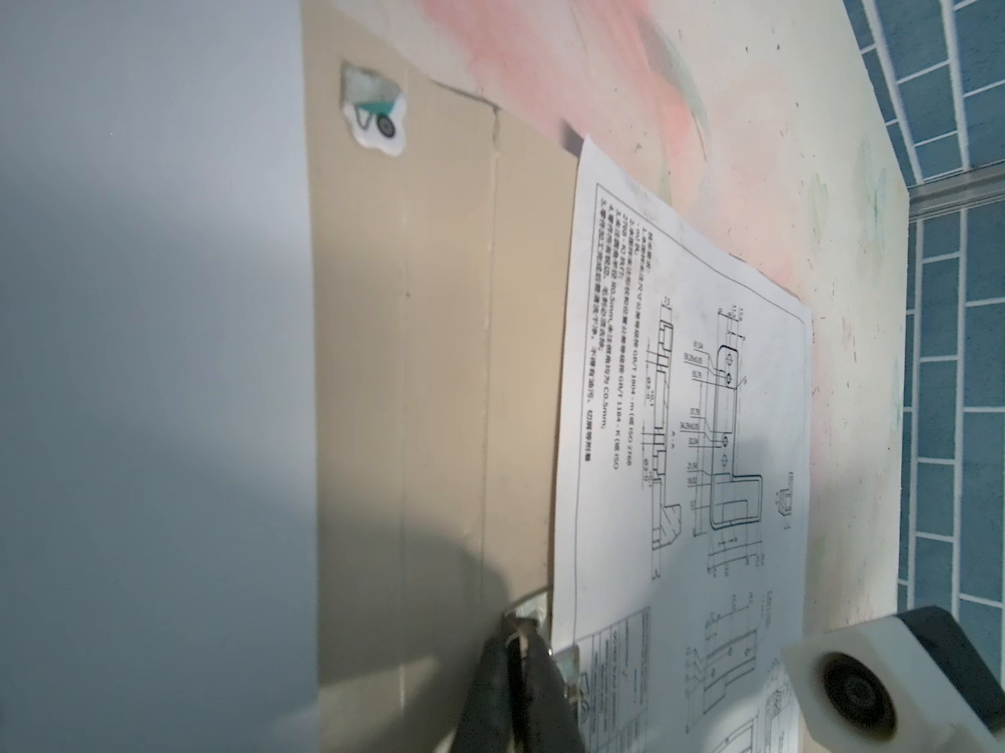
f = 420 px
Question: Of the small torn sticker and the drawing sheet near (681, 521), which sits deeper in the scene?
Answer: the drawing sheet

